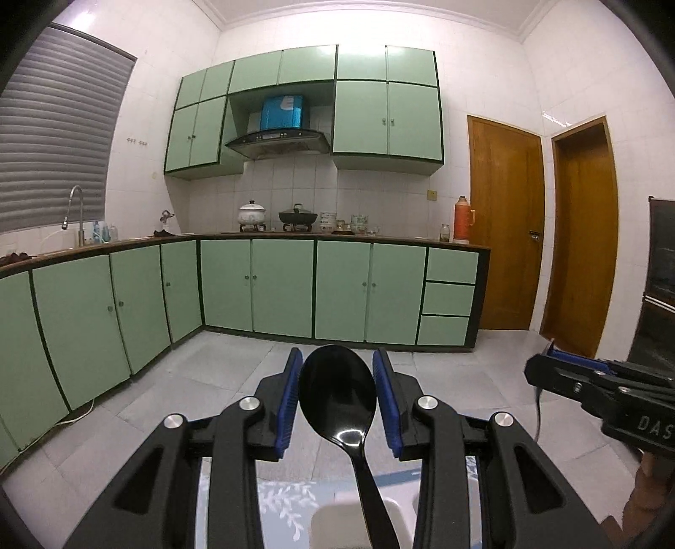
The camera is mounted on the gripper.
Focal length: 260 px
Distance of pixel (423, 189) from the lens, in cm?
201.9 centimeters
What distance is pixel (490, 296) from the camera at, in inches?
84.6 inches
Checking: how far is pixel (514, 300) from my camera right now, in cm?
212.7 centimeters
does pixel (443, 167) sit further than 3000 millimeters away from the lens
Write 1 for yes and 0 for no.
0
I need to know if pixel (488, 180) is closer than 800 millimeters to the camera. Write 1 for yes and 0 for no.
0
